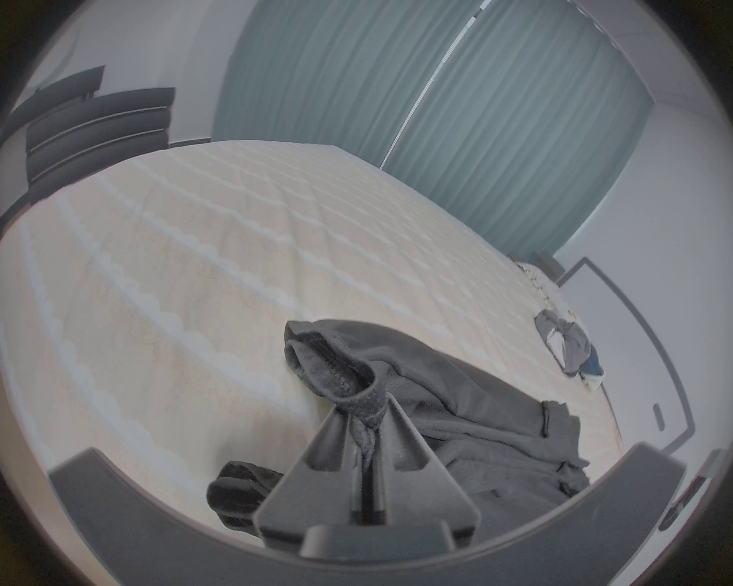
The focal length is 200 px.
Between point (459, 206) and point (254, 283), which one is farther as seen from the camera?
point (459, 206)

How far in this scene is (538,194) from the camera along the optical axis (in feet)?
3.775

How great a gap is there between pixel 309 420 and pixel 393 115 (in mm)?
1646

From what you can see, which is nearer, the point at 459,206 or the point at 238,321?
the point at 238,321

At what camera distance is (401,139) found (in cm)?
117.2

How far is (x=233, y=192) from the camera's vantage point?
251 mm

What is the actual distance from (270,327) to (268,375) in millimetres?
41

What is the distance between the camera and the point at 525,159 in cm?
103.0

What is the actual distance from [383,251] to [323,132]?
4.848 ft

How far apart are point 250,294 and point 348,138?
1.557 metres

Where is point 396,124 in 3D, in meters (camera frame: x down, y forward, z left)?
(-1.175, 1.115, -0.211)

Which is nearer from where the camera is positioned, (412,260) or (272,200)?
(272,200)

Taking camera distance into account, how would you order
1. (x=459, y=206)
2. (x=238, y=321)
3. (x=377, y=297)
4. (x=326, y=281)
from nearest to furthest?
1. (x=238, y=321)
2. (x=326, y=281)
3. (x=377, y=297)
4. (x=459, y=206)

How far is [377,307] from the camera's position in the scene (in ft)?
0.763

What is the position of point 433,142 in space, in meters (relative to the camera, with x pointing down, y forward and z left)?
(-1.058, 1.144, -0.472)

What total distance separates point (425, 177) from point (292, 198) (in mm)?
1333

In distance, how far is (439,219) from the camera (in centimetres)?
79.5

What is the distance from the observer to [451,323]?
287 mm

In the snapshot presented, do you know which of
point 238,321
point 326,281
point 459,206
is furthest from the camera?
point 459,206

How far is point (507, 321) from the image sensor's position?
41.9 centimetres

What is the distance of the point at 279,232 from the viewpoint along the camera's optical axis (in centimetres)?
23.7

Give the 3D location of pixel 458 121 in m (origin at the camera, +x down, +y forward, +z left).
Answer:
(-1.181, 1.013, -0.634)

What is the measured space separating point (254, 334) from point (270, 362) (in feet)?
0.086
